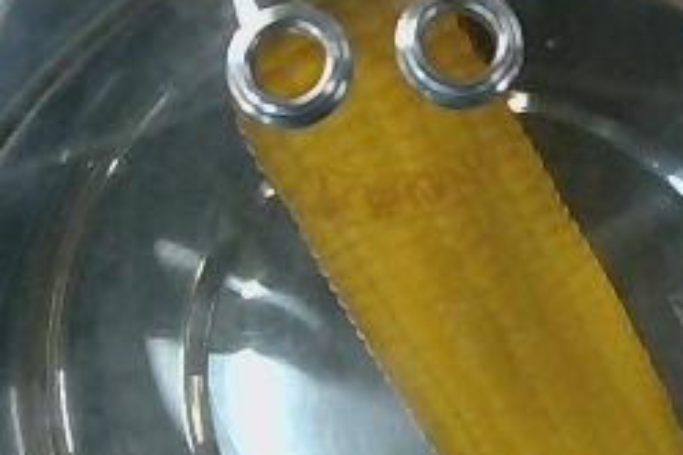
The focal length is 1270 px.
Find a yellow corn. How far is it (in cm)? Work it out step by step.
Pixel: (437, 226)
Endpoints: (391, 381), (596, 259)
Size in pixels = √((596 − 391)² + (381 − 259)²) = 239 px
Actual size ≈ 4.6 cm
Distance from the camera = focal length × actual size ÷ size in pixels = 1270 × 4.6 ÷ 239 = 24.4 cm
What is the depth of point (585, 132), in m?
0.28
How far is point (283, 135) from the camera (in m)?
0.23
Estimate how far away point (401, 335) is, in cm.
24.1
